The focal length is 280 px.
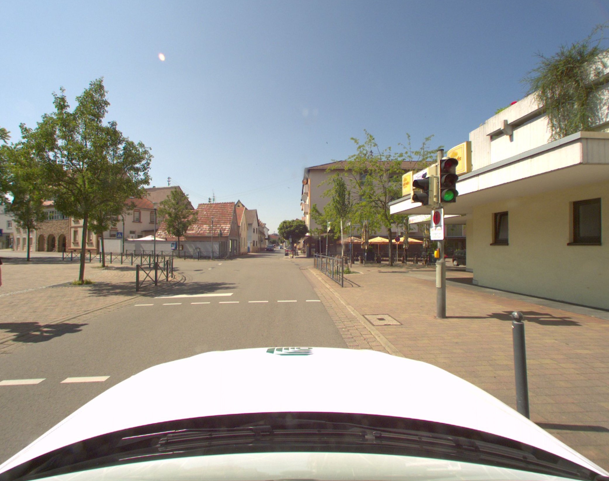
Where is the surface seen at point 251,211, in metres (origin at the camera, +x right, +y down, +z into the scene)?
(-11.76, -6.26, 60.28)

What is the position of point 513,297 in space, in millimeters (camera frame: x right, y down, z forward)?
(5161, 1415, 7472)

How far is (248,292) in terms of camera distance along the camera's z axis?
9013 millimetres

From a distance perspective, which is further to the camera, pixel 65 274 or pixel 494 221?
pixel 65 274

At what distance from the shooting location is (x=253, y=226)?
57427mm

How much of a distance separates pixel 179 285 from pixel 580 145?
12097 millimetres

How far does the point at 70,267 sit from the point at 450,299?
22428 mm

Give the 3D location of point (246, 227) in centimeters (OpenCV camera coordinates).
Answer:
(-1046, -234, 4931)

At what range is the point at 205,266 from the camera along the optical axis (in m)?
21.1

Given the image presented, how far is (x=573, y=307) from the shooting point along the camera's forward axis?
638 cm

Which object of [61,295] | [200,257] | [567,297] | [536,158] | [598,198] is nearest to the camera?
[536,158]

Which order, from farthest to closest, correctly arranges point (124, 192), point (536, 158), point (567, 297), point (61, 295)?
point (124, 192) → point (61, 295) → point (567, 297) → point (536, 158)

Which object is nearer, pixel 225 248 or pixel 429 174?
pixel 429 174

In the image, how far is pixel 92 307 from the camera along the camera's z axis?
6831 millimetres

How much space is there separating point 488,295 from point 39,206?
1273 inches

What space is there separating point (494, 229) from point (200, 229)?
115 feet

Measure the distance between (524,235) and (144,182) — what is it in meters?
13.3

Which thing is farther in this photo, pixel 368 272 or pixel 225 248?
pixel 225 248

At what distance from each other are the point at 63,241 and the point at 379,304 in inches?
2243

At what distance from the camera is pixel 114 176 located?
9372 mm

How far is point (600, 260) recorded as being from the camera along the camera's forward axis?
21.3 ft

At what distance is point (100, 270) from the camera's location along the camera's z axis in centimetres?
1710

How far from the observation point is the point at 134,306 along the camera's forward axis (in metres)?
6.95
